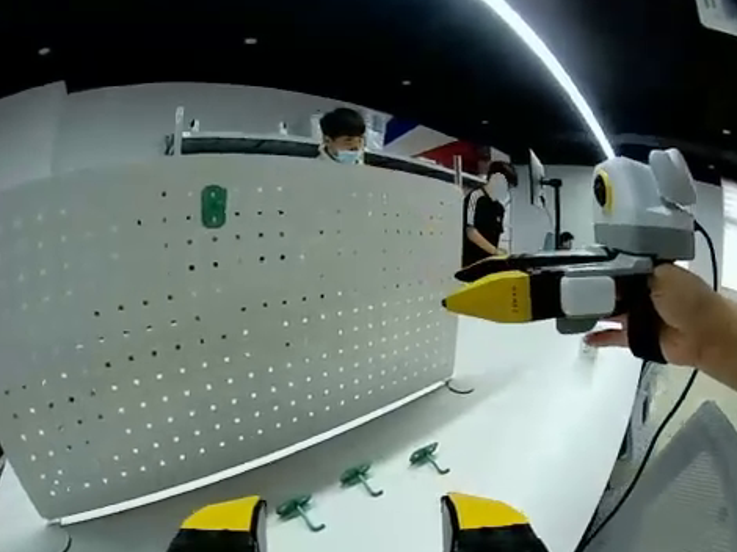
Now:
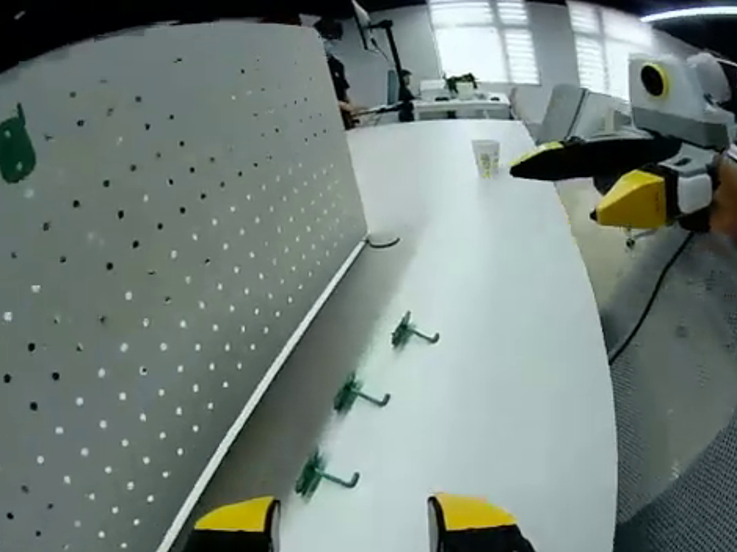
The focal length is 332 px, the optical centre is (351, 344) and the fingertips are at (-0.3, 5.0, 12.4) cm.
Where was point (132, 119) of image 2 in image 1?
[295, 223]
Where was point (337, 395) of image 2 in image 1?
[346, 473]
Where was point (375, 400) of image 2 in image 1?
[371, 491]
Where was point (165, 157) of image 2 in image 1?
[307, 259]
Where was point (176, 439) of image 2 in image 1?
[204, 442]
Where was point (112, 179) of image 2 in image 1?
[266, 258]
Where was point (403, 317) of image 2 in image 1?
[430, 445]
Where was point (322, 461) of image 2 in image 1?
[308, 506]
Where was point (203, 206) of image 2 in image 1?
[320, 302]
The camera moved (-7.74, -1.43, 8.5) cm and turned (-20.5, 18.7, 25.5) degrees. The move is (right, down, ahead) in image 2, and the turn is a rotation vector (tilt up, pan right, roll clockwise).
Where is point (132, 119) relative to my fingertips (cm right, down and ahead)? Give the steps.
Same point in image 1: (295, 223)
Lens distortion: too large to triangulate
Estimated depth ≈ 15.4 cm
Right of the camera ≈ -15.5 cm
Down from the camera ≈ -15.8 cm
From the fingertips = (right, down, depth) − fingertips = (-15.5, -15.8, 15.4) − (-0.3, 5.0, 12.4) = (-15.2, -20.8, 3.0) cm
If I closed now, would that point be between the fingertips? no
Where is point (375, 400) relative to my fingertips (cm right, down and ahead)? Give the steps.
Same point in image 1: (371, 491)
Lens distortion: too large to triangulate
Estimated depth ≈ 30.2 cm
Right of the camera = (x − centre x) × depth ÷ focal length = (375 − 351) × 30.2 ÷ 332 = 2.2 cm
Down from the camera = (y − centre y) × depth ÷ focal length = (400 − 344) × 30.2 ÷ 332 = 5.1 cm
From the fingertips = (right, down, depth) − fingertips = (2.2, 5.1, 30.2) − (-0.3, 5.0, 12.4) = (2.5, 0.1, 17.8) cm
If I closed now, would that point be between the fingertips? no
